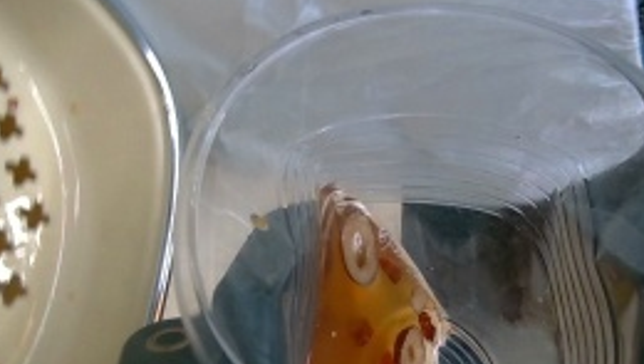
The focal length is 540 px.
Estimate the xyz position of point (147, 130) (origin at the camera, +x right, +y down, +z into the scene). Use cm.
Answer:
(-4.6, -1.4, 15.0)

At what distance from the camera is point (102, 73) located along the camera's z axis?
147 mm

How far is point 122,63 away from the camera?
14.6 cm

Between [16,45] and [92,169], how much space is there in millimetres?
35

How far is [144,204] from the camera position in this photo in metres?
0.15

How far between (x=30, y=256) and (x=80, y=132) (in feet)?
0.12

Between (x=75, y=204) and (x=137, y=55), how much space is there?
4.5 centimetres

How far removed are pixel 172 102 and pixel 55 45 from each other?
0.098ft

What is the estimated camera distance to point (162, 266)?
0.15 m

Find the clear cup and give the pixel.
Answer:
[459, 246]

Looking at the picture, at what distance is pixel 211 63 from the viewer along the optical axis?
0.23 m

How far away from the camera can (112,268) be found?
0.499 ft

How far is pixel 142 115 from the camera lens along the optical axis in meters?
0.15

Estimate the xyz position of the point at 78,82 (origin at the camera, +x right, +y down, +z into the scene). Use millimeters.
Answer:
(-62, -25, 149)

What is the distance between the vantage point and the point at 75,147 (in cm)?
15.4
